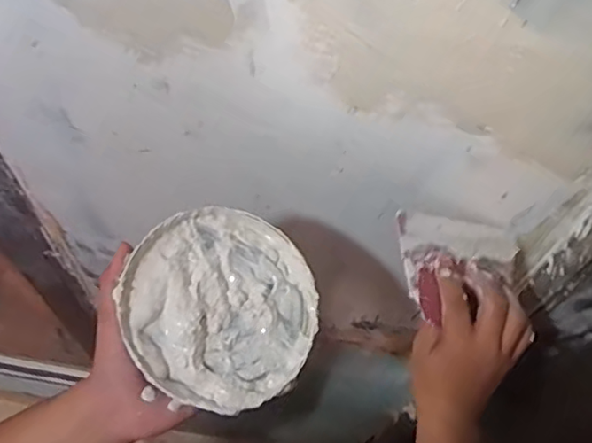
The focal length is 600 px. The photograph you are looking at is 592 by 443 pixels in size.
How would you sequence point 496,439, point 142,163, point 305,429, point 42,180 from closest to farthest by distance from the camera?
point 142,163 → point 42,180 → point 496,439 → point 305,429

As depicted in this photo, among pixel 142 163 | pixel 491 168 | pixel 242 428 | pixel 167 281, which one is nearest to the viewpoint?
pixel 167 281

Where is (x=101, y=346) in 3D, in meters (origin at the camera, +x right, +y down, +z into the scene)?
(-0.140, 0.090, 0.431)

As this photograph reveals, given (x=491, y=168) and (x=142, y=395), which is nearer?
(x=142, y=395)

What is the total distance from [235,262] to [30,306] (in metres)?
1.77

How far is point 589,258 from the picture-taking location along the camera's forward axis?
1.711ft

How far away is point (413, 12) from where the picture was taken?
38.0 cm

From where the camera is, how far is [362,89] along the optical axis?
0.45 metres

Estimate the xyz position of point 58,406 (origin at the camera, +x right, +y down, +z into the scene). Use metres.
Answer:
(-0.174, 0.135, 0.437)

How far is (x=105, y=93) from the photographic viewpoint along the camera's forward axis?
50.1 cm

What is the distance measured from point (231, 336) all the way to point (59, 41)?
0.26m

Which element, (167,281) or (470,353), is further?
(470,353)

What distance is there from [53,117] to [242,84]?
0.20 m

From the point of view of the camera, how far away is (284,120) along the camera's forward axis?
495 mm

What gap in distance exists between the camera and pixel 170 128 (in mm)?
528

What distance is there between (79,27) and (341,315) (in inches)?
21.82

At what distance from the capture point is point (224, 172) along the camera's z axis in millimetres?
575

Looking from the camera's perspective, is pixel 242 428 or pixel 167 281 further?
pixel 242 428

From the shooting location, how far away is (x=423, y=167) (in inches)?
20.29

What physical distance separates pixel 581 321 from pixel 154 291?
0.43m

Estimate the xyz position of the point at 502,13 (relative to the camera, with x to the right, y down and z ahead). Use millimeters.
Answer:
(128, -129, 372)

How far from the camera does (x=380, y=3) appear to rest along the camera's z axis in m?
0.38

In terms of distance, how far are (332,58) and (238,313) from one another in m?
0.20
